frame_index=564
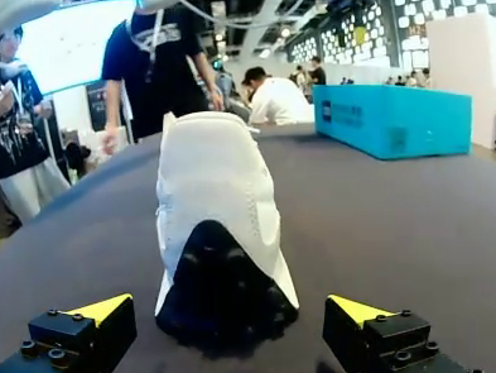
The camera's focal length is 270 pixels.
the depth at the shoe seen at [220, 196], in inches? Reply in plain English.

As far as I can tell, the shoe seen at [220, 196] is 4.6 inches from the camera.

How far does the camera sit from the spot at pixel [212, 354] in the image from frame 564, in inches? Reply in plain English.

From the lens, the spot at pixel [212, 354] in the image from frame 564 is about 5.1 inches away.

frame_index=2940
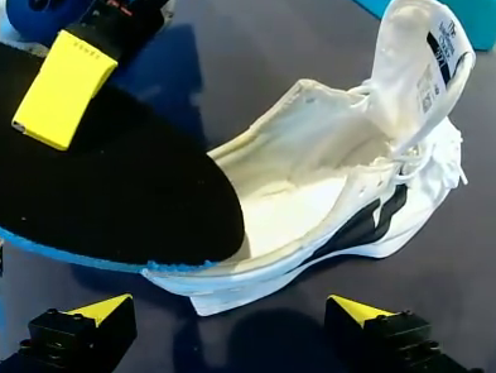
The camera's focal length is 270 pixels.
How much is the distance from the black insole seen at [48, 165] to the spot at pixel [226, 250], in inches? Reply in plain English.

Straight-line distance, the black insole seen at [48, 165] to the spot at pixel [226, 250]: 2.8 inches.

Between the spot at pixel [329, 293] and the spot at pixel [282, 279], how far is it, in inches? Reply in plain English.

A straight line from the spot at pixel [282, 279] to the spot at pixel [329, 293] would be 1.7 inches long.

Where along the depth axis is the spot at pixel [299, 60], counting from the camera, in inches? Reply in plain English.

The distance from the camera to the spot at pixel [299, 60] is 12.3 inches.

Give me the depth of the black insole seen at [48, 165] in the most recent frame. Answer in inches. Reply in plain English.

The camera's distance to the black insole seen at [48, 165] in the most recent frame comes out to 2.4 inches.

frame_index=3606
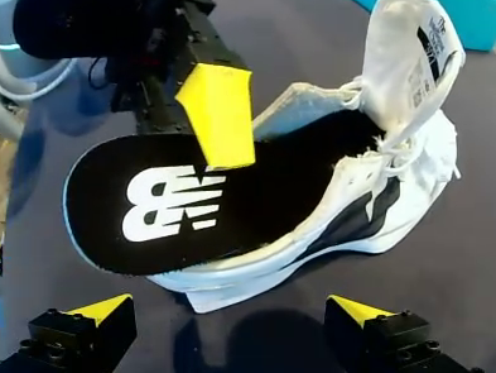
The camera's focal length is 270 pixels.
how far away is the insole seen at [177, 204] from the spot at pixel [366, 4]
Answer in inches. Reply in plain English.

The Euclidean distance from the spot at pixel [366, 4] to the insole seen at [177, 204] measures 19.8 inches.

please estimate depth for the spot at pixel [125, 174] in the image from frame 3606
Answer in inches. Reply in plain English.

The spot at pixel [125, 174] in the image from frame 3606 sits 3.5 inches from the camera.

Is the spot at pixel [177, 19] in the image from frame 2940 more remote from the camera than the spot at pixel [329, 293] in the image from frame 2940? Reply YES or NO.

YES

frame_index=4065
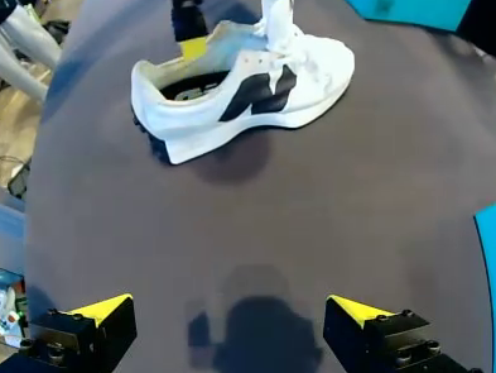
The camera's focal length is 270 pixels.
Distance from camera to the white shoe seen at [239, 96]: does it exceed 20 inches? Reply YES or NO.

NO

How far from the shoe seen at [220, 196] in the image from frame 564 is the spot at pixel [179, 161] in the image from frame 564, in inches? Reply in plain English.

The spot at pixel [179, 161] in the image from frame 564 and the shoe seen at [220, 196] in the image from frame 564 sit about 1.0 inches from each other.

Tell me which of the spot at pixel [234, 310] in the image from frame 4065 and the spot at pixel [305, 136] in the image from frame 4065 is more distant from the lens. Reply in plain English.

Out of the spot at pixel [234, 310] in the image from frame 4065 and the spot at pixel [305, 136] in the image from frame 4065, the one further from the camera is the spot at pixel [305, 136] in the image from frame 4065.

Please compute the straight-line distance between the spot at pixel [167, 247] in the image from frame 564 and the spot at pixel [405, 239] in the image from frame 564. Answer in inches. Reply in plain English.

Measured point to point, the spot at pixel [167, 247] in the image from frame 564 and the spot at pixel [405, 239] in the image from frame 564 are 8.3 inches apart.

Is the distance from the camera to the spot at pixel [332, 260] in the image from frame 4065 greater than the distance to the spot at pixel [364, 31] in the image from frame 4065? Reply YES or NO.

NO

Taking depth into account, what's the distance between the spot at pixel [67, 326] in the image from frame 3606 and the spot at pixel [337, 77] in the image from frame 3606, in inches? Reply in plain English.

The 3D distance between the spot at pixel [67, 326] in the image from frame 3606 and the spot at pixel [337, 77] in the image from frame 3606 comes to 13.2 inches.

